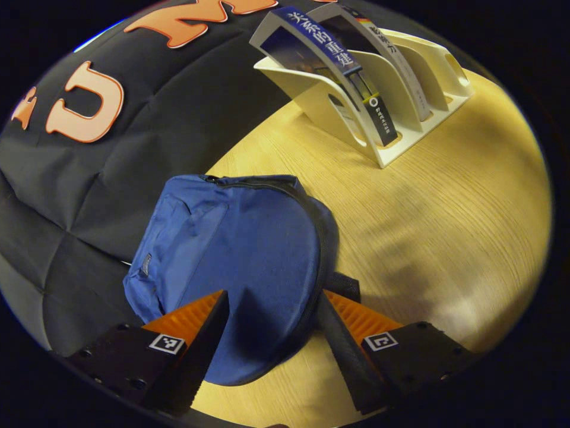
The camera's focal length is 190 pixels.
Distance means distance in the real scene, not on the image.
* **spatial distance the spot at (403, 153) to the spot at (328, 103):** 12 centimeters
* **spatial distance the spot at (362, 142) to the spot at (126, 290):** 49 centimeters
* **spatial distance the spot at (285, 90) to the spot at (111, 224):** 73 centimeters
* **nearer the camera, the spot at (328, 103) or the spot at (362, 142):** the spot at (328, 103)
